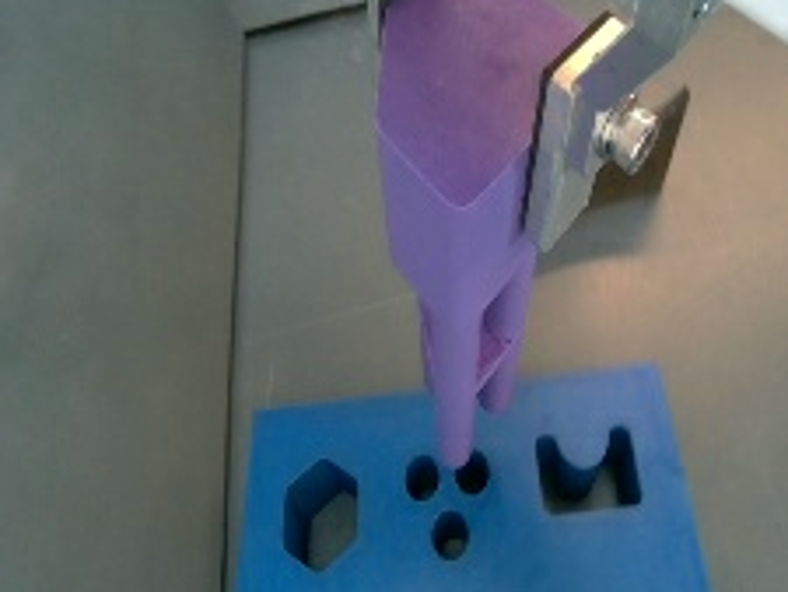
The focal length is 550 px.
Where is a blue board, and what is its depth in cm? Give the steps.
Pixel: (569, 541)
Endpoints: (246, 528), (695, 528)
Span in the image = 695 - 246 = 449 px
Real span: about 22.7 cm
Distance from the camera = focal length * real span / span in the image = 550 * 22.7 / 449 = 27.8 cm
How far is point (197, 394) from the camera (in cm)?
35.0
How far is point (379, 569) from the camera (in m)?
0.272
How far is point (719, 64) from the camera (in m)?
0.467
